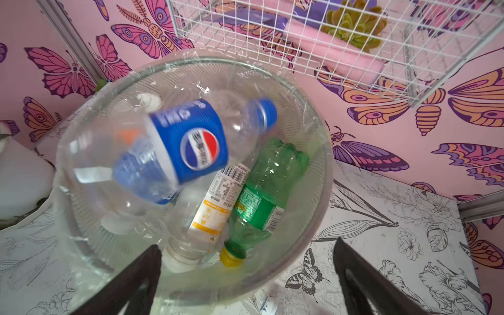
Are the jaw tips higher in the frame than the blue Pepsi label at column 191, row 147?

No.

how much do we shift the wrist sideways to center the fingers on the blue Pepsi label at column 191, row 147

Left: 5.6 cm.

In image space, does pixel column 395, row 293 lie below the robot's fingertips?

Yes.

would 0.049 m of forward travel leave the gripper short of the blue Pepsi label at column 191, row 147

Yes.

